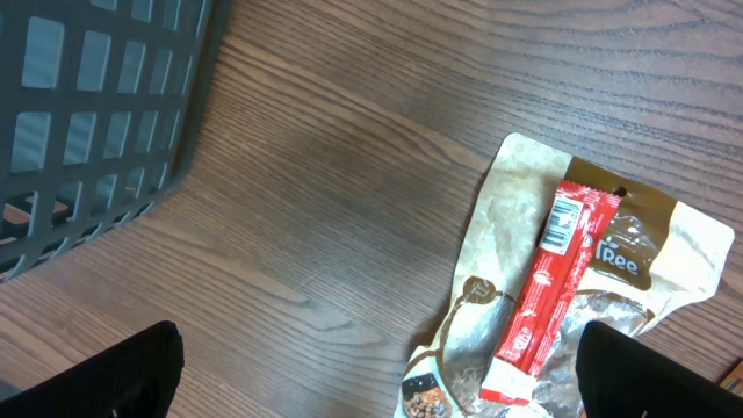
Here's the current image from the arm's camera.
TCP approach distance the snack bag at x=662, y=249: 12.4 cm
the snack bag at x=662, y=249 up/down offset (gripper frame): down: 5.0 cm
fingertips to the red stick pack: 17.5 cm
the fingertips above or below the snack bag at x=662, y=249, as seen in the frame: below
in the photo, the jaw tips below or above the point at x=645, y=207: below
